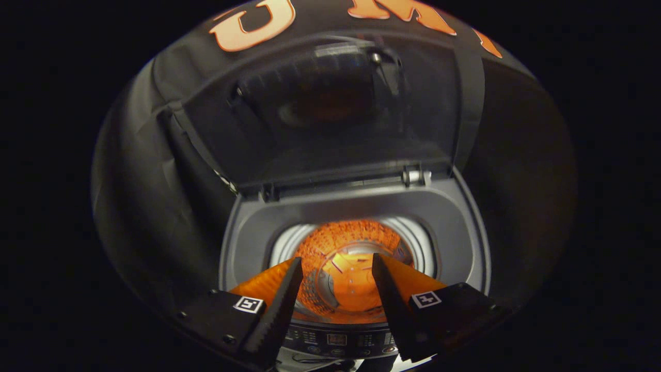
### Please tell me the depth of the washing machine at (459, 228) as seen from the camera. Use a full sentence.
The washing machine at (459, 228) is at a depth of 7 in.

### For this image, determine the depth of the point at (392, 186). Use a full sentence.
The point at (392, 186) sits 9 in from the camera.

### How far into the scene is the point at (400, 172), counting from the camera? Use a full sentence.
The distance from the camera to the point at (400, 172) is 9 in.

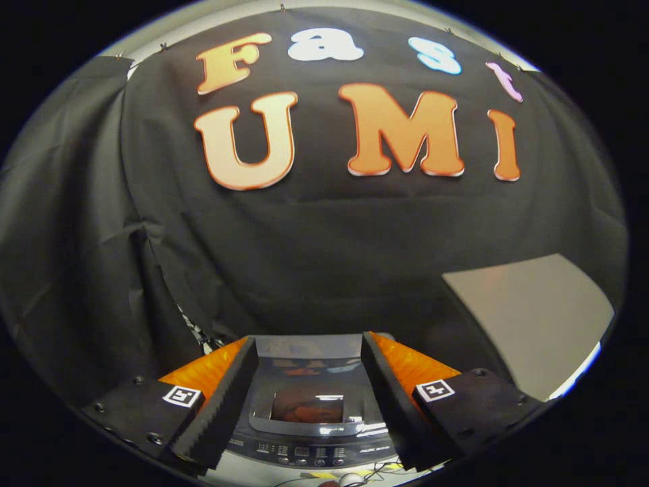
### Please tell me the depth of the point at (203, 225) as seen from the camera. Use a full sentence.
The point at (203, 225) is at a depth of 27 in.

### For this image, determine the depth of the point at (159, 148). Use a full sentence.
The point at (159, 148) sits 22 in from the camera.

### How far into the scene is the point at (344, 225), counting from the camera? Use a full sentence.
The distance from the camera to the point at (344, 225) is 26 in.

